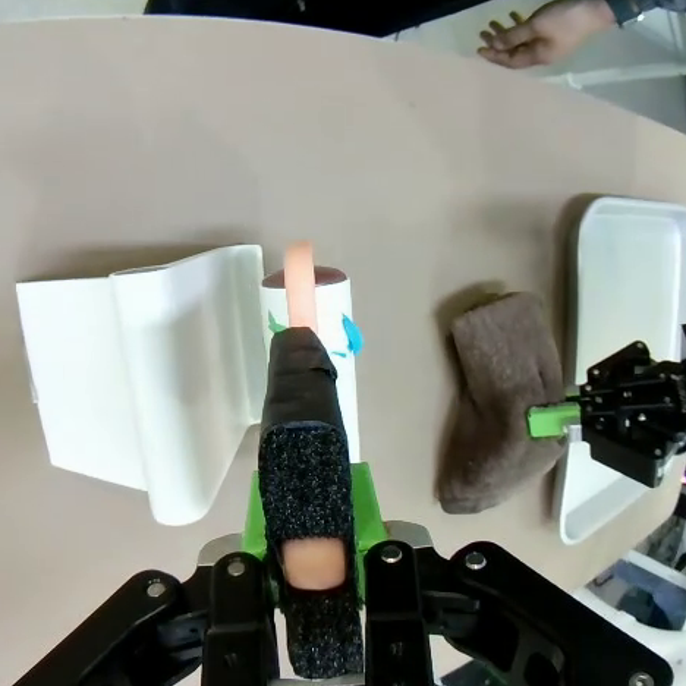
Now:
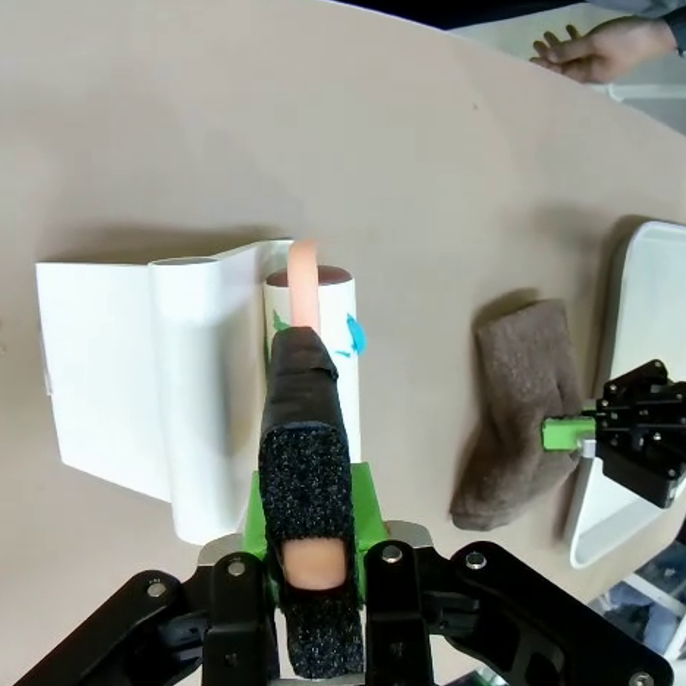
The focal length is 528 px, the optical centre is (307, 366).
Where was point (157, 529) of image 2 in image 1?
[146, 526]
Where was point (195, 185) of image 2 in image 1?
[155, 202]
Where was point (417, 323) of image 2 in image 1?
[375, 314]
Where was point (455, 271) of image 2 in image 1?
[408, 263]
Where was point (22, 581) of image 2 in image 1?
[24, 584]
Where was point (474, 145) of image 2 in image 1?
[415, 143]
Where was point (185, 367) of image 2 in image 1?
[149, 358]
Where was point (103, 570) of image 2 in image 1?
[99, 569]
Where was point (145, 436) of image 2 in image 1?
[123, 429]
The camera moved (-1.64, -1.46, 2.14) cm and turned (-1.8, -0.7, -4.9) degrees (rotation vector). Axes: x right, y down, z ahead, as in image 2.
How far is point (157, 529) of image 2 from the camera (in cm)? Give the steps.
Same point in image 1: (146, 526)
Lens distortion: too large to triangulate
Estimated depth ≈ 29.2 cm
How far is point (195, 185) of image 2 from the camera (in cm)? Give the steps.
Same point in image 1: (155, 202)
Lens distortion: too large to triangulate
Estimated depth ≈ 24.8 cm
